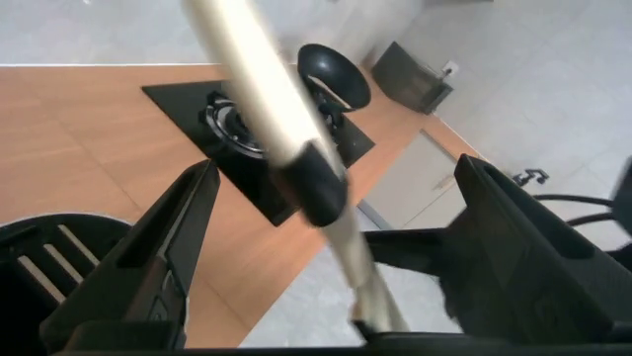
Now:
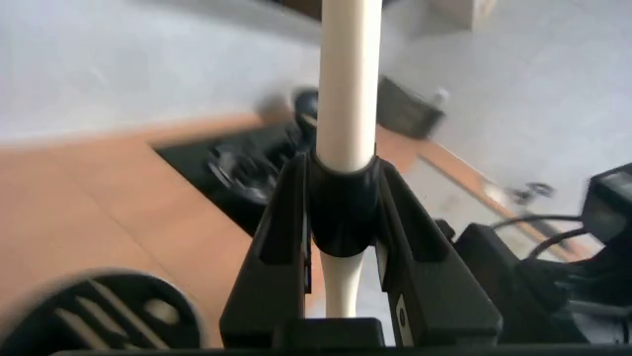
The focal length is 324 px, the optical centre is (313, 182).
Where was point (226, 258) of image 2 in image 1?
[217, 215]
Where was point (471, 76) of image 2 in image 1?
[484, 52]
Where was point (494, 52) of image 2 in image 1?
[512, 29]
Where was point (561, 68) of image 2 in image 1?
[579, 53]
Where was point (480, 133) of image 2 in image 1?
[485, 114]
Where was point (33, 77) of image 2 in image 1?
out of view
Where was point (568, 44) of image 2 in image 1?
[591, 26]
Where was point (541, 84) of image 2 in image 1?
[555, 68]
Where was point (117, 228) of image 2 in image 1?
[99, 173]
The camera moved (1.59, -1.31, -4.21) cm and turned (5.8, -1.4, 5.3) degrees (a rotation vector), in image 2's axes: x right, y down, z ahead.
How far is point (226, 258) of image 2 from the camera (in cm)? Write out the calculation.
Same point in image 1: (217, 215)
Lens distortion: small
With the camera's turn undone = (217, 215) rotated by (-5.8, 1.4, -5.3) degrees = (229, 257)
Disparity in x = 229 - 226 = 3 px, too small to triangulate
Depth ≈ 61.6 cm
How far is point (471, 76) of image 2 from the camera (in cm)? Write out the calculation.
Same point in image 1: (484, 52)
Lens distortion: small
With the camera's turn undone = (484, 52) rotated by (-5.8, 1.4, -5.3) degrees = (477, 72)
Disparity in x = 477 - 471 = 6 px, too small to triangulate
Depth ≈ 188.8 cm
